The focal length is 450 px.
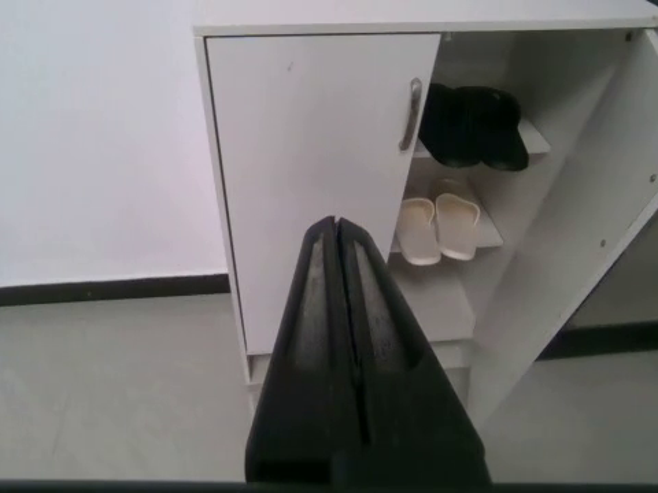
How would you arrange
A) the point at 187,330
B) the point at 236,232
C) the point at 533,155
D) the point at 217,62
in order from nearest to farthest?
the point at 217,62 → the point at 236,232 → the point at 533,155 → the point at 187,330

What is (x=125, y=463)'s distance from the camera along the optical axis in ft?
2.75

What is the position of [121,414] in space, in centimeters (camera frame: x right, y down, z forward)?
(-43.0, 34.7, 90.3)

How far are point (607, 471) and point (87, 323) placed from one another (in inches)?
45.74

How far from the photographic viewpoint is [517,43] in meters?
0.76

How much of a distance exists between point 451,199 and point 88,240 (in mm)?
754

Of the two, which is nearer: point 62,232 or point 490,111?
point 490,111

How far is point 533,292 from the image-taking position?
77.2cm

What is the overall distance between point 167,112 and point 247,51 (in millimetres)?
391

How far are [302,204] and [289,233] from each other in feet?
0.17

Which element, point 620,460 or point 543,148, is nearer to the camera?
point 543,148

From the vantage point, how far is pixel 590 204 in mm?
629

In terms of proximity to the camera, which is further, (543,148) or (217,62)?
(543,148)

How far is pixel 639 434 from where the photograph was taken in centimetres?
98.7

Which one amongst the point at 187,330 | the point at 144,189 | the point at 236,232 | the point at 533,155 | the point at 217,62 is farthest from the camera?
the point at 187,330

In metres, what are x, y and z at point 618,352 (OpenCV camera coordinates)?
(0.680, 0.250, 1.103)

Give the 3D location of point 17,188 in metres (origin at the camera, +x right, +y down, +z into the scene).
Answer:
(-0.597, -0.112, 0.826)

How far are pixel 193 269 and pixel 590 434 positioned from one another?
93.5cm

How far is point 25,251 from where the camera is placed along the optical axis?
94.1 cm

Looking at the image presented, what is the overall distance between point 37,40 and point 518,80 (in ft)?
2.49

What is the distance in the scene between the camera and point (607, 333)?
105.3 centimetres

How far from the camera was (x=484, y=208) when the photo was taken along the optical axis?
895 millimetres

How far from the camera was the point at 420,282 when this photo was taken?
102.3cm
